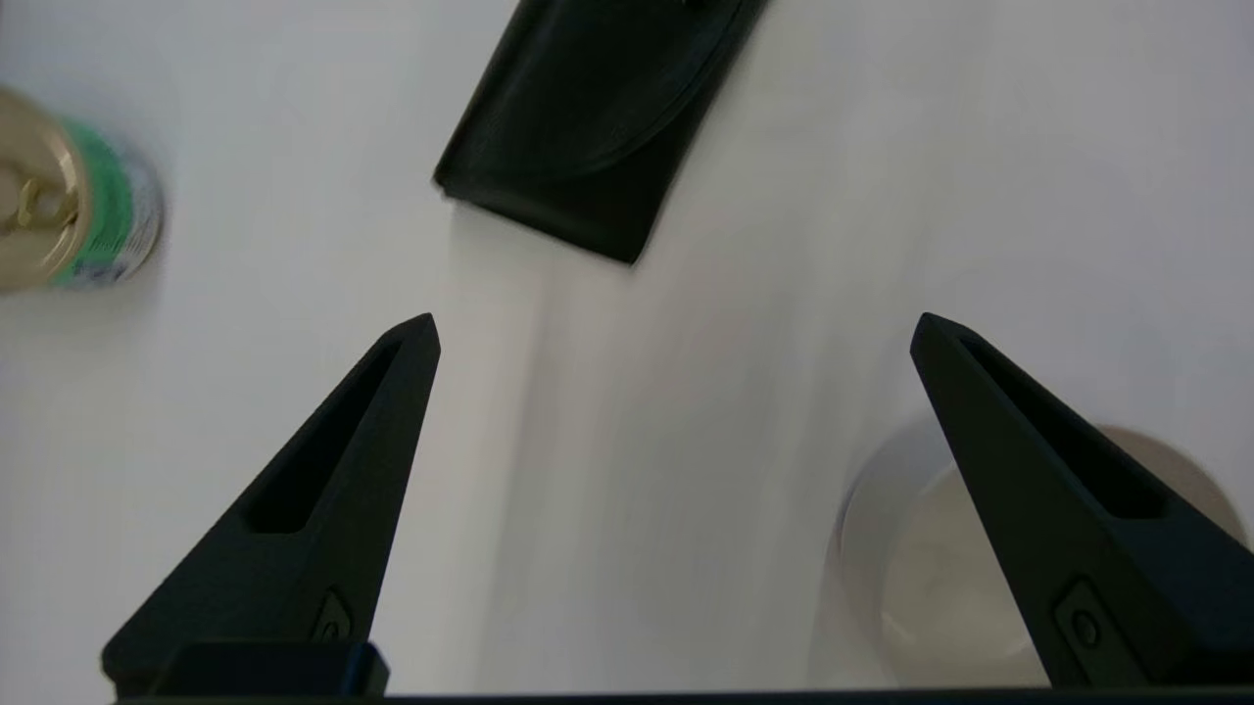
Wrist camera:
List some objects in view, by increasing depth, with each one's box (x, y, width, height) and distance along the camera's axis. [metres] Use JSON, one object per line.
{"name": "black leather pouch", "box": [435, 0, 330, 262], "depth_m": 0.193}
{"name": "green tin can", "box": [0, 88, 163, 202], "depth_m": 0.204}
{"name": "white cup", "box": [824, 414, 421, 273], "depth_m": 0.237}

